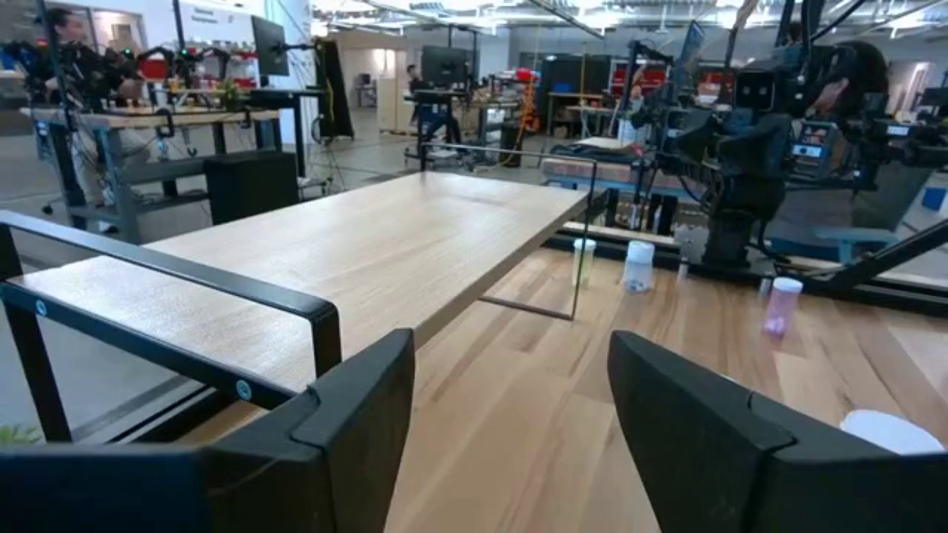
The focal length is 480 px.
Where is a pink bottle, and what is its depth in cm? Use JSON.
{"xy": [788, 287], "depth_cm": 51.2}
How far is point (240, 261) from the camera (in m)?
0.269
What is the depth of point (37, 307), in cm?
21.9
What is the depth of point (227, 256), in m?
0.273
